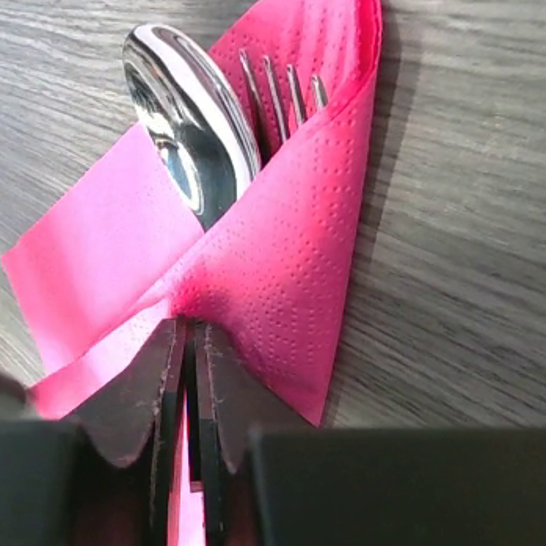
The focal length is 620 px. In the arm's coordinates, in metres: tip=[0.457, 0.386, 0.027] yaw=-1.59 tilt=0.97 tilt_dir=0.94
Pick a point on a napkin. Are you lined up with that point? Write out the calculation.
Napkin: pixel (116, 261)
Going straight down, the gripper lands at: (218, 327)
Error right in the picture ≈ -0.044 m
Error up in the picture ≈ 0.004 m
Picture right, in the arm's axes = (cos(yaw), sin(yaw)) = (cos(-1.59), sin(-1.59)) = (-0.019, -1.000)
Picture up, in the arm's axes = (-sin(yaw), cos(yaw)) = (1.000, -0.019)
Move = error right × picture right + error up × picture up = -0.044 × (-0.019, -1.000) + 0.004 × (1.000, -0.019) = (0.005, 0.044) m
Target = tip + move = (0.457, 0.386) + (0.005, 0.044) = (0.462, 0.430) m
Length of the move = √(0.005² + 0.044²) = 0.044 m
Lined up (within 0.02 m)? 0.044 ≥ 0.02, so no
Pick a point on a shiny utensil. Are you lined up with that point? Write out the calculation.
Shiny utensil: pixel (190, 112)
Going straight down, the gripper lands at: (218, 327)
Error right in the picture ≈ 0.011 m, after correcting for the viewing angle (in raw pixels, the point is left of the landing spot)
Error up in the picture ≈ 0.055 m
Picture right, in the arm's axes = (cos(yaw), sin(yaw)) = (cos(-1.59), sin(-1.59)) = (-0.019, -1.000)
Picture up, in the arm's axes = (-sin(yaw), cos(yaw)) = (1.000, -0.019)
Move = error right × picture right + error up × picture up = 0.011 × (-0.019, -1.000) + 0.055 × (1.000, -0.019) = (0.055, -0.012) m
Target = tip + move = (0.457, 0.386) + (0.055, -0.012) = (0.512, 0.374) m
Length of the move = √(0.055² + (-0.012)²) = 0.056 m
Lined up (within 0.02 m)? 0.056 ≥ 0.02, so no
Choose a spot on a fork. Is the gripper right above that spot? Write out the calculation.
Fork: pixel (259, 116)
Going straight down, the gripper lands at: (218, 327)
Error right in the picture ≈ 0.015 m
Error up in the picture ≈ 0.054 m
Picture right, in the arm's axes = (cos(yaw), sin(yaw)) = (cos(-1.59), sin(-1.59)) = (-0.019, -1.000)
Picture up, in the arm's axes = (-sin(yaw), cos(yaw)) = (1.000, -0.019)
Move = error right × picture right + error up × picture up = 0.015 × (-0.019, -1.000) + 0.054 × (1.000, -0.019) = (0.054, -0.016) m
Target = tip + move = (0.457, 0.386) + (0.054, -0.016) = (0.511, 0.370) m
Length of the move = √(0.054² + (-0.016)²) = 0.056 m
Lined up (within 0.02 m)? 0.056 ≥ 0.02, so no
